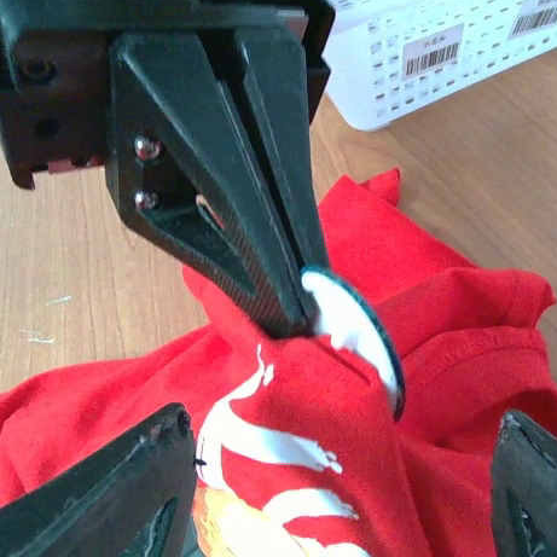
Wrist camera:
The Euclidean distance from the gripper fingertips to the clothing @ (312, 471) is 1.4 cm.
